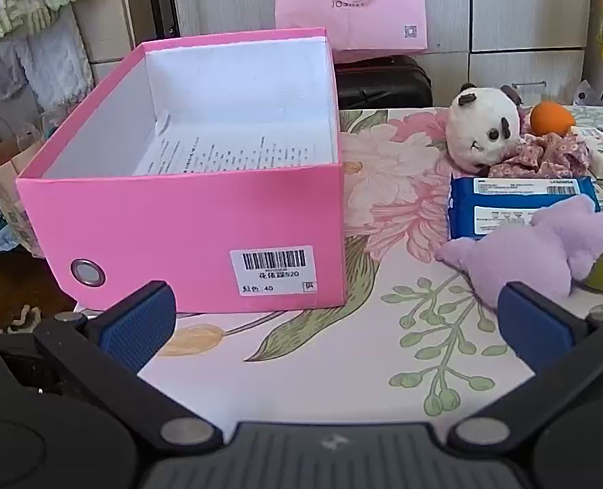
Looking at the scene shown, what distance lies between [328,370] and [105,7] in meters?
1.217

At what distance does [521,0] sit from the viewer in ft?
3.414

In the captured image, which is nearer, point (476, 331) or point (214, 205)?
point (214, 205)

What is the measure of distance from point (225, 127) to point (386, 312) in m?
0.312

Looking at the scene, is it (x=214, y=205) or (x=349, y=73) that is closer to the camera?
(x=214, y=205)

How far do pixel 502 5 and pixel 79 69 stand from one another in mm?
1111

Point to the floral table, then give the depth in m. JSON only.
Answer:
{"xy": [392, 358], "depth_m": 0.297}

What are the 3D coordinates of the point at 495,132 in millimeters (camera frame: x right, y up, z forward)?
(169, 95, 409)

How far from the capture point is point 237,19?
1.078m

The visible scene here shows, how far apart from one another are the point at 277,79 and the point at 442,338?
1.096 ft

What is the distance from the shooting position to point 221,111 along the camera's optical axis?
1.768ft

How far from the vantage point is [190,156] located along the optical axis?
0.508 meters

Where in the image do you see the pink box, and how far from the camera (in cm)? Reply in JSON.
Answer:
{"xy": [204, 197], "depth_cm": 27.5}

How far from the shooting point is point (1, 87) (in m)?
1.242

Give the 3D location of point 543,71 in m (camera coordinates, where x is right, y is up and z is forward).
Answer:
(0.638, 0.441, 1.161)

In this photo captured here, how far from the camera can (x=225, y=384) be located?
0.290 metres

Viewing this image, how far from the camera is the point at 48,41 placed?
1099 millimetres

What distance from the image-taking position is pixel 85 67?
47.80 inches

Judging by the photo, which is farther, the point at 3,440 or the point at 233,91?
the point at 233,91
